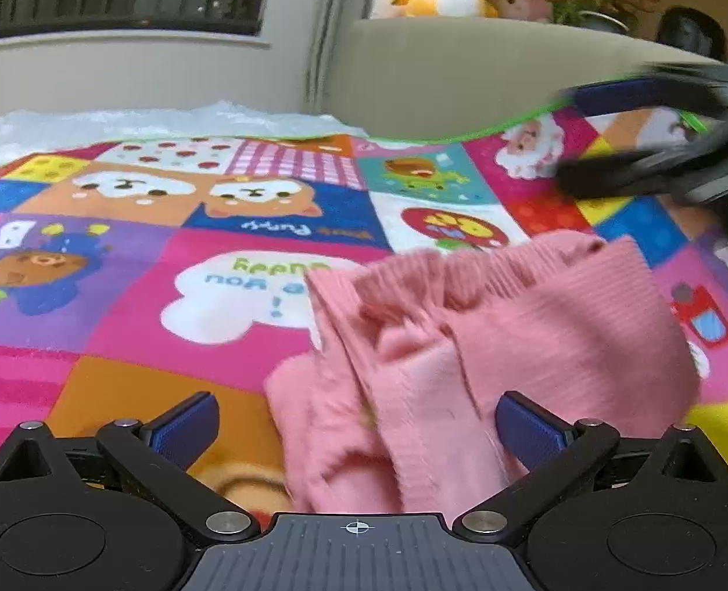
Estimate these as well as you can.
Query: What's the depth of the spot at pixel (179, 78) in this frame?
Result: 168.5 cm
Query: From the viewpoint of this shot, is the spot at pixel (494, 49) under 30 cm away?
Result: no
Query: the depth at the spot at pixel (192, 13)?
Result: 165.7 cm
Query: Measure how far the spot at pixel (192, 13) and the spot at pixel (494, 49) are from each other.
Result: 172.3 cm
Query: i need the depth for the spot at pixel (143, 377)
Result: 18.2 cm
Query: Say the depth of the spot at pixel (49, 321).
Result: 20.0 cm
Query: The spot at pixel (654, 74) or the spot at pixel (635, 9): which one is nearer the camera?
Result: the spot at pixel (654, 74)
